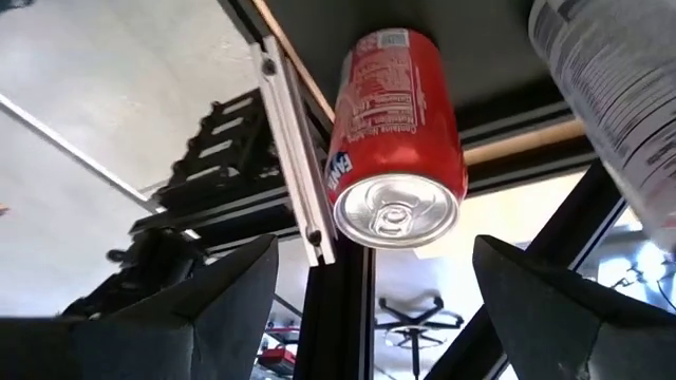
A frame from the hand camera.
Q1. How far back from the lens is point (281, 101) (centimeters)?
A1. 22 cm

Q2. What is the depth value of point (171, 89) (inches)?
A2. 45 in

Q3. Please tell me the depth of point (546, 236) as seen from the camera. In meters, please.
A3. 0.17 m

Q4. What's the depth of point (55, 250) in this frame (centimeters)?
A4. 203 cm

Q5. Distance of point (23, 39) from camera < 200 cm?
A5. Yes

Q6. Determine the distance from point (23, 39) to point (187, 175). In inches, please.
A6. 45 in

